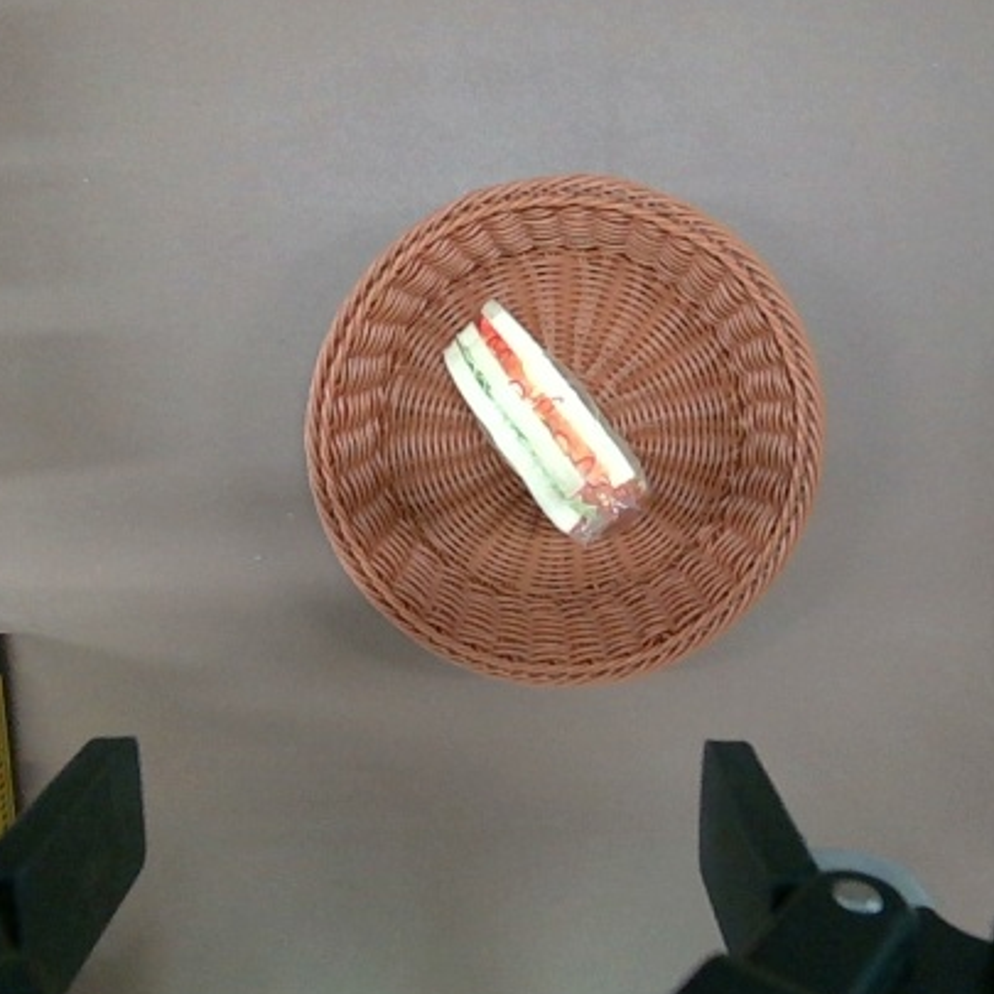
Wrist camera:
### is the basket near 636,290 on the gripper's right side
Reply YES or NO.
YES

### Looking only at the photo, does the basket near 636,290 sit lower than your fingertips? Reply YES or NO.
NO

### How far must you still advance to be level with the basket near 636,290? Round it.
17 inches

